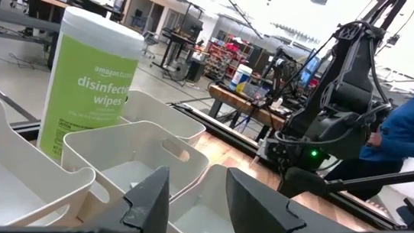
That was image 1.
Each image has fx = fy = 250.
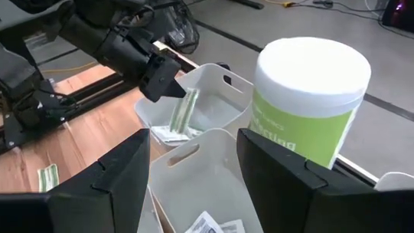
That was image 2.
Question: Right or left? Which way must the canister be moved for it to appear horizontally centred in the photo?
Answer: left

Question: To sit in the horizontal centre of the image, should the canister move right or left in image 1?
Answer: right

